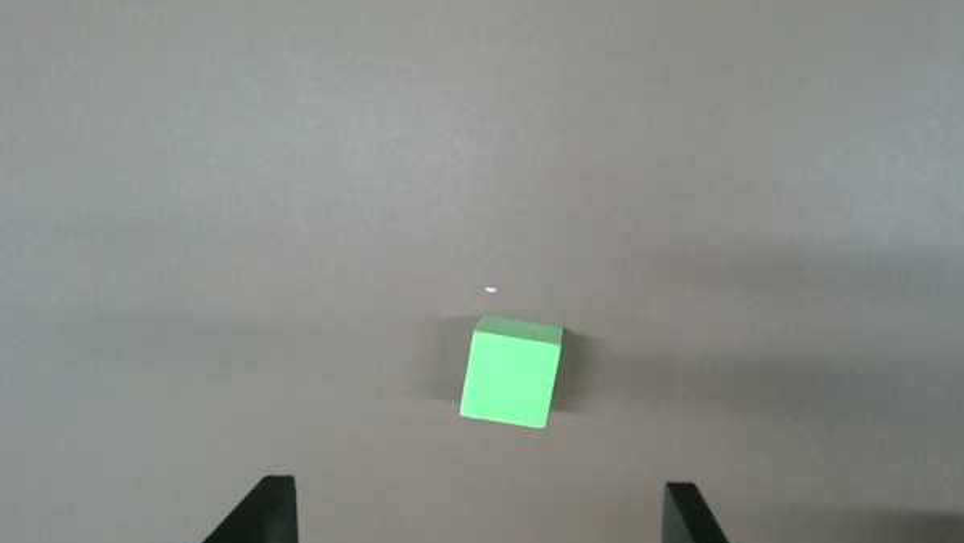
**find the forward offset of the green cube at pixel (512, 373) from the fingertips along the gripper's pointing direction
Answer in a sentence.**
The axial distance from the jaws to the green cube at pixel (512, 373) is 25.4 cm.

